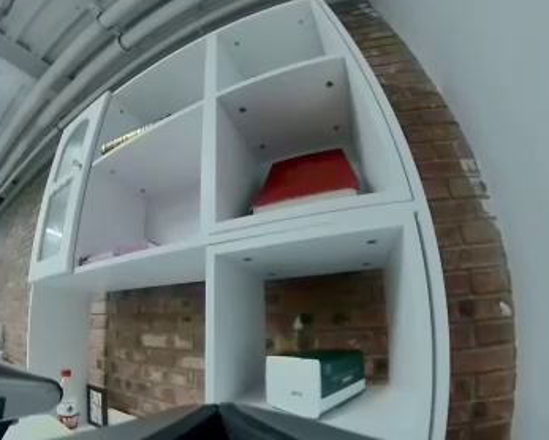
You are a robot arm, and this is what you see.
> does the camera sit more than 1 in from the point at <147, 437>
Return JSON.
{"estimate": true}
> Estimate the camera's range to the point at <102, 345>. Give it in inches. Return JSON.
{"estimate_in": 27.3}
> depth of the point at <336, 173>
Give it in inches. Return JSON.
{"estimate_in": 17.4}
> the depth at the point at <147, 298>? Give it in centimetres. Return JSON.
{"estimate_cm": 71.3}
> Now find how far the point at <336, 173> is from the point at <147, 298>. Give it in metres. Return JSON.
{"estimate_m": 0.696}
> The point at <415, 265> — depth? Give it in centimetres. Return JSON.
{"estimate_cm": 26.7}
